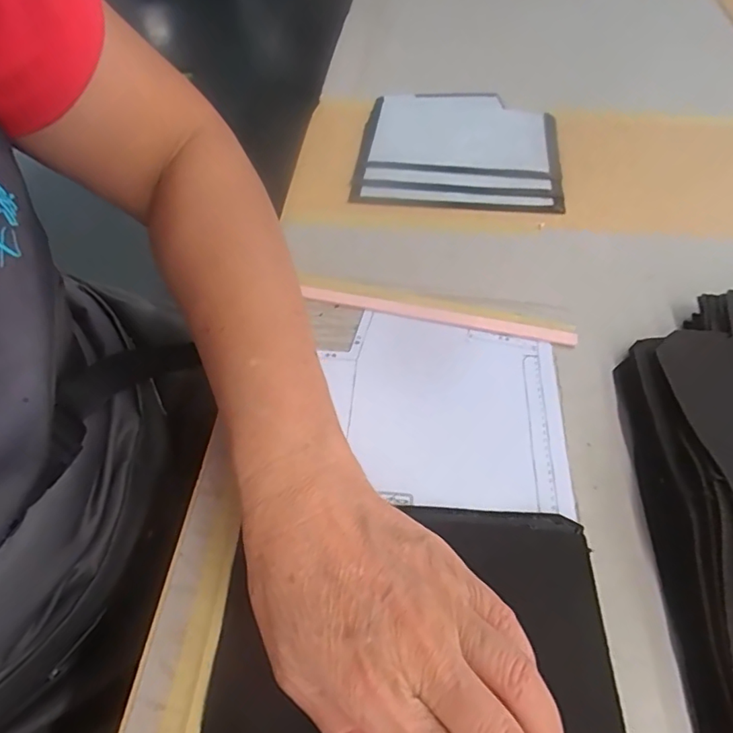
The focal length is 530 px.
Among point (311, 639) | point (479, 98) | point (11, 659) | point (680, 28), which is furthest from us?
point (680, 28)

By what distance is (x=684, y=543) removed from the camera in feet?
0.806

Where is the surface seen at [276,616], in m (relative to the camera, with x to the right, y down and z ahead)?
(-0.036, 0.099, 0.207)

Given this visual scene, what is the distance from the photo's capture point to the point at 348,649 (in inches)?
7.61

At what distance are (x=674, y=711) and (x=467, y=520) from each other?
0.368ft

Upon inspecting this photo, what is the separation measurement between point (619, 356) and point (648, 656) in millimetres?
172

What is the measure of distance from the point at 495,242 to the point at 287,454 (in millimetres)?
258

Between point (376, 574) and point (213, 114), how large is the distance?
0.268m

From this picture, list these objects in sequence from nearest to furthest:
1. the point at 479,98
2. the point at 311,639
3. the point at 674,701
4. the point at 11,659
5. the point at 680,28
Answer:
the point at 311,639 < the point at 674,701 < the point at 11,659 < the point at 479,98 < the point at 680,28

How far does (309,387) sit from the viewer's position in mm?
247

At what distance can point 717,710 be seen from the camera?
21.4 centimetres

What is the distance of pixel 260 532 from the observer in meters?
0.217

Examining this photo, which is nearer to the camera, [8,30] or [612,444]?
[8,30]

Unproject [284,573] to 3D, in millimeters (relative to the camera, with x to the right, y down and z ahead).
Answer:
(-33, 82, 208)

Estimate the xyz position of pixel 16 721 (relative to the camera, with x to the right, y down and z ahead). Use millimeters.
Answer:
(-199, 202, 299)

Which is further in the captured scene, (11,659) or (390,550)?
(11,659)

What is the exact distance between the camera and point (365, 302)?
35.7cm

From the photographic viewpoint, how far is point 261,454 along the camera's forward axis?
0.228 m

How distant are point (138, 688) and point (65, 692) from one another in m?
0.130

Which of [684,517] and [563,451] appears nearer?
[684,517]

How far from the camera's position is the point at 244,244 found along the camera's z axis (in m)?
0.275

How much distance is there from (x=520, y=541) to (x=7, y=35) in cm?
31.9

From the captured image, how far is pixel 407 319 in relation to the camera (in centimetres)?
35.3
